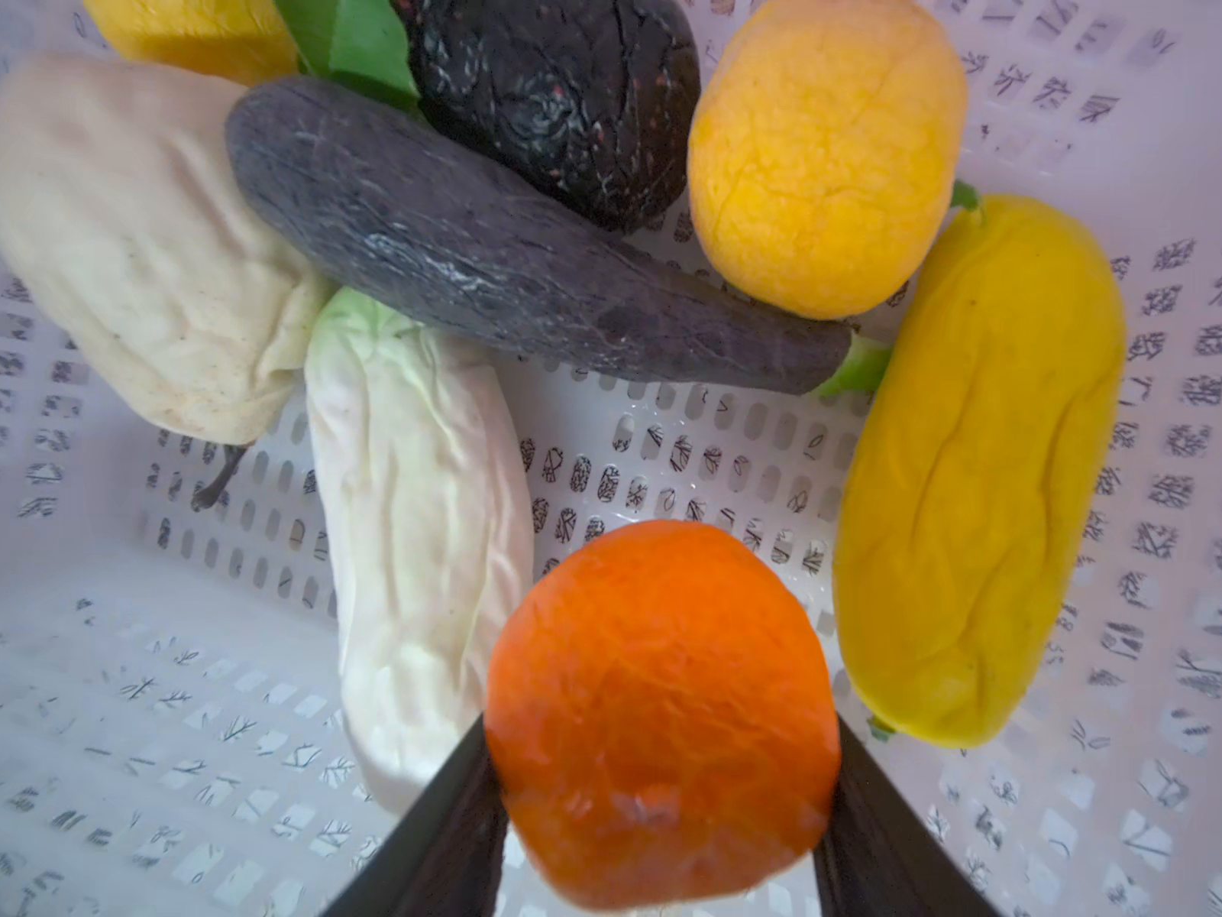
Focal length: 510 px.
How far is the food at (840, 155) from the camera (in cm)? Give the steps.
True size ~ 5.3 cm
Opposite edges: (691, 129), (954, 175)
Size in pixels = sqrt((954 - 691)**2 + (175 - 129)**2) = 267 px
Distance = focal length * true size / size in pixels = 510 * 5.3 / 267 = 10.1 cm
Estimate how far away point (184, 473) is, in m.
0.181
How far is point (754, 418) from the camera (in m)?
0.159
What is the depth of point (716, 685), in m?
0.073
